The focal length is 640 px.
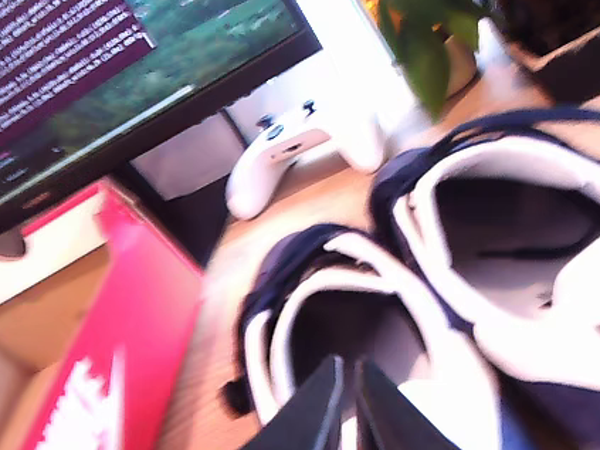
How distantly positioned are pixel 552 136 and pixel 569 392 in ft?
0.36

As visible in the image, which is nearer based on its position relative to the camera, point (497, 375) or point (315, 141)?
point (497, 375)

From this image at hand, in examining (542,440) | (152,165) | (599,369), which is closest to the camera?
(599,369)

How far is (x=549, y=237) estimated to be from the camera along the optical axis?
310mm

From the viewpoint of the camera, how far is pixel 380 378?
117mm

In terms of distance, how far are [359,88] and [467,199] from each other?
0.783 ft

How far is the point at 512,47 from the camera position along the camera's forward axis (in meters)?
0.44

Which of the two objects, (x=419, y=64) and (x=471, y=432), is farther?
(x=419, y=64)

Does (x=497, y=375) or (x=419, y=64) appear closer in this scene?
(x=497, y=375)

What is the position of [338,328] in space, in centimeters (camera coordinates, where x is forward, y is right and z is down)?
(27.1, 1.6, 4.4)

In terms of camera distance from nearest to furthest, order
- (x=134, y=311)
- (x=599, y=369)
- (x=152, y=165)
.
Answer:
(x=599, y=369), (x=134, y=311), (x=152, y=165)

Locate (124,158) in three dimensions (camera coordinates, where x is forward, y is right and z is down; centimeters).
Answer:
(51.8, -13.8, -5.2)

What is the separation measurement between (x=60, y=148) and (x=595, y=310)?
453 millimetres

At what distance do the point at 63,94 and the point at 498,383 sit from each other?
0.40 meters

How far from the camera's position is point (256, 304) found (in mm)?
287

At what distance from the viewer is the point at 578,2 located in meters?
0.45

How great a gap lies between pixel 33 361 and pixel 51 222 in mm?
168

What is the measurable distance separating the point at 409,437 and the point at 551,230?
24.4cm

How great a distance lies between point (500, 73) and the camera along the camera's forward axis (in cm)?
50.6

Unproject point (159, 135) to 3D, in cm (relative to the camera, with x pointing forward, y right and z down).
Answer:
(50.0, -10.6, -6.8)

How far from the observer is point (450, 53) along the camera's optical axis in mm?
498

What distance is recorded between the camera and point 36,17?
18.26 inches

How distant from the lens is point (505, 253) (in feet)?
1.05
